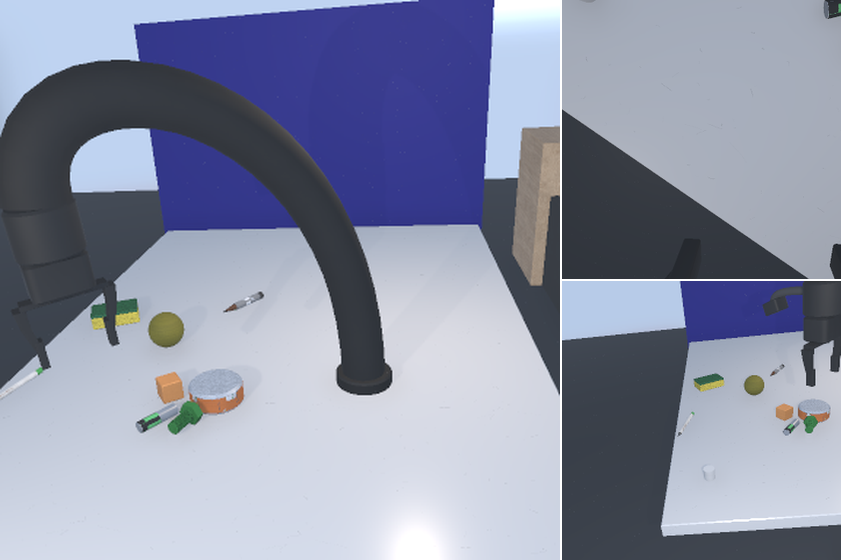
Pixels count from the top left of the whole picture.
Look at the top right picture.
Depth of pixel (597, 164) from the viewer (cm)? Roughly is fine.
119 cm from the camera.
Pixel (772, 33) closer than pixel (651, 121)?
Yes.
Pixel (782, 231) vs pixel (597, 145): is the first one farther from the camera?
No.
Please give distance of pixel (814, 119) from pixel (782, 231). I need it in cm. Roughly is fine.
Just about 17 cm.
